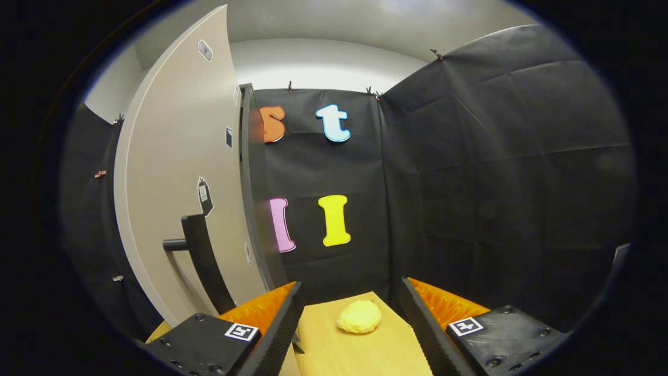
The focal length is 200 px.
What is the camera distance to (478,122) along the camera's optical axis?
587 millimetres

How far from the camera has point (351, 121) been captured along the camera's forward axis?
1324 mm

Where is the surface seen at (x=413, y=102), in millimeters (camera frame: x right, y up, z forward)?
(457, 577, 980)

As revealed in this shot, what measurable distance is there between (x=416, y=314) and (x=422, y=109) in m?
1.096

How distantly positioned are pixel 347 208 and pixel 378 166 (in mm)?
398

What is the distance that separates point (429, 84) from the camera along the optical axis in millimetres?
833

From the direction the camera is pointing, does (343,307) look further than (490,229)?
Yes

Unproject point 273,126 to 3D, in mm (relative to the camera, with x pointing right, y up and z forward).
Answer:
(-393, 452, 1153)

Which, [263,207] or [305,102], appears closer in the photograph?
[263,207]

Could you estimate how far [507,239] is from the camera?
0.467m

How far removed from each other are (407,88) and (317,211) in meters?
1.030

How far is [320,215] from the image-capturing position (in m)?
1.112

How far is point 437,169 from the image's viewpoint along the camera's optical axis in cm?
83.2

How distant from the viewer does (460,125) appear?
0.680m

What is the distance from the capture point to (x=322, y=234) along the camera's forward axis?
3.576 feet

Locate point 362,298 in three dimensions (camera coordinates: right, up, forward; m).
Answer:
(0.132, -0.615, 0.805)

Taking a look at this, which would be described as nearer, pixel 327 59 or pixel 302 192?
pixel 302 192

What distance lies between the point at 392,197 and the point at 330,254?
0.554 m

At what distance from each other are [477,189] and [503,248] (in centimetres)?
28.7

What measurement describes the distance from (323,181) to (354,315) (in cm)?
83.4

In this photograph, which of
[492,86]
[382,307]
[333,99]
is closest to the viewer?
[492,86]

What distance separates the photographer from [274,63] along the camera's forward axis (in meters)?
1.301

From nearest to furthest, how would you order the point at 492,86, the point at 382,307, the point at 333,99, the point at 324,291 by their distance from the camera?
1. the point at 492,86
2. the point at 382,307
3. the point at 324,291
4. the point at 333,99
